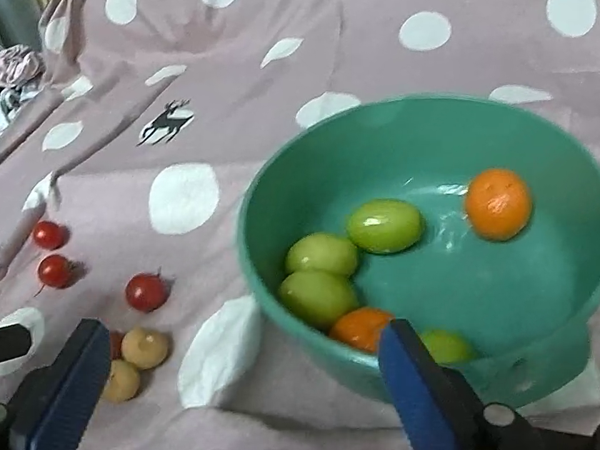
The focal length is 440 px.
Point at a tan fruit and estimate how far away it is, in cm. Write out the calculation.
Location: (146, 346)
Opposite edges: (121, 345), (169, 353)
Size in the image = √((169 - 121)² + (353 - 345)²) = 49 px
Actual size ≈ 3.0 cm
Depth = focal length × actual size / size in the image = 440 × 3.0 / 49 = 26.9 cm
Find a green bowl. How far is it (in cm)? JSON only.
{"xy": [523, 298], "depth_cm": 22.1}
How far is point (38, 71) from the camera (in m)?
0.827
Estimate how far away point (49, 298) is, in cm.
34.3
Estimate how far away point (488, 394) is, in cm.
12.7
